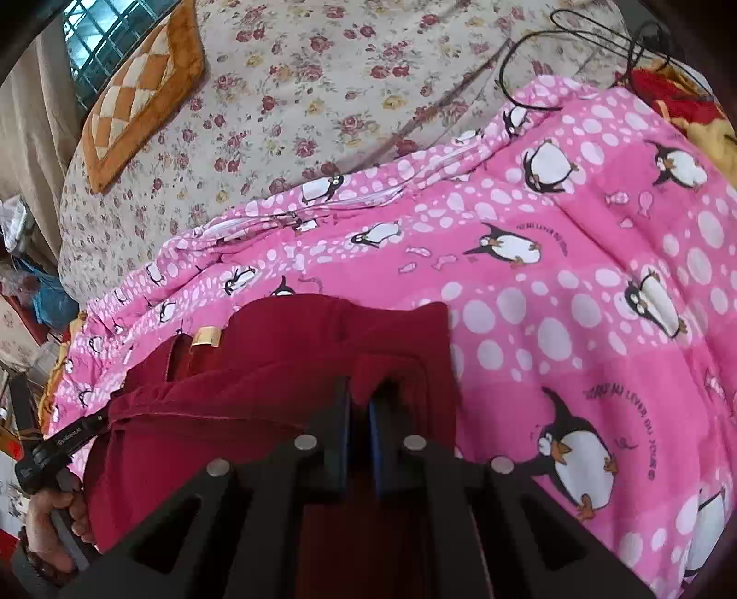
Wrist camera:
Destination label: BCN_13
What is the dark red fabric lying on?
The dark red fabric is lying on the pink penguin-print cloth.
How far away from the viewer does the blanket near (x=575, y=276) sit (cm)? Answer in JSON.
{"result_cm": 12.2}
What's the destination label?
BCN_13
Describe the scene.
A gripper reaches toward a dark red piece of fabric lying on a pink cloth printed with penguins and pale spots. Behind it is a pale fabric with small flowers, with an orange and white checkered piece at the upper left. A hand holding a black device handle is visible at the lower left.
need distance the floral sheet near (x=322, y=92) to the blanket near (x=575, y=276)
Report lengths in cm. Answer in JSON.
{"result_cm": 33.7}
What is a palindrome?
A palindrome is a word or phrase that reads the same forwards and backwards.
